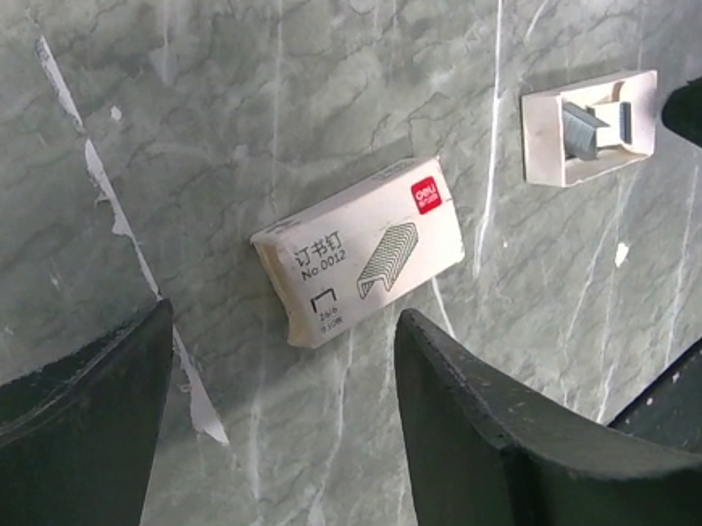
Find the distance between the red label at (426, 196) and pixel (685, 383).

The segment joining the red label at (426, 196) and pixel (685, 383) has a length of 8.3 inches.

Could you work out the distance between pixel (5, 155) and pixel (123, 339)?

From pixel (5, 155) to pixel (123, 339) it is 1.8 inches.

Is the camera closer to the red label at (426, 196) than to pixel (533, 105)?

yes

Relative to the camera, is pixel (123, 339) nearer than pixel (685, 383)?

yes

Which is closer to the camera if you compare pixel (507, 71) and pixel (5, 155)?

Of pixel (507, 71) and pixel (5, 155), the lower depth value goes to pixel (5, 155).

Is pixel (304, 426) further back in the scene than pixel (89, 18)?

yes

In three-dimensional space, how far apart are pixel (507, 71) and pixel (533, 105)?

The distance from pixel (507, 71) to pixel (533, 105) is 0.6 inches.

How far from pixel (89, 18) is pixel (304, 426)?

Pixel (304, 426) and pixel (89, 18) are 4.8 inches apart.

